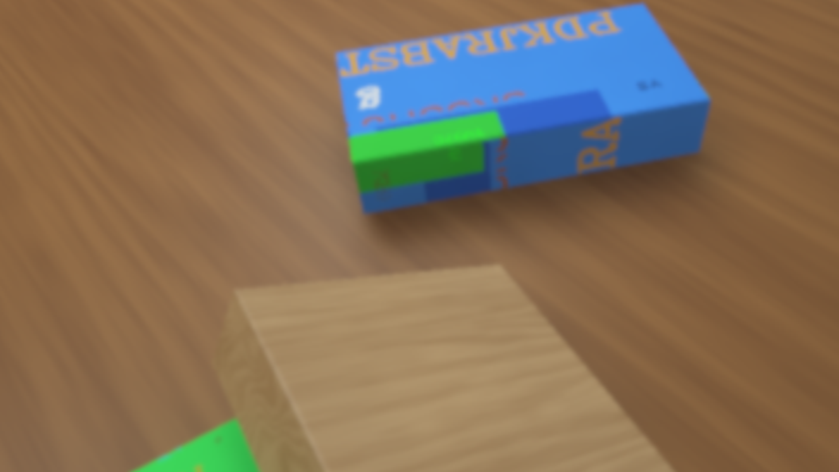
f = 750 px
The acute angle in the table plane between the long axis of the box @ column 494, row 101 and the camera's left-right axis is 9 degrees.
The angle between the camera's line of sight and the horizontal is 48 degrees.
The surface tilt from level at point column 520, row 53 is 0 degrees.
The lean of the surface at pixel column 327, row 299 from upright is 61 degrees.
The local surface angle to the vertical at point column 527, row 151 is 0 degrees.
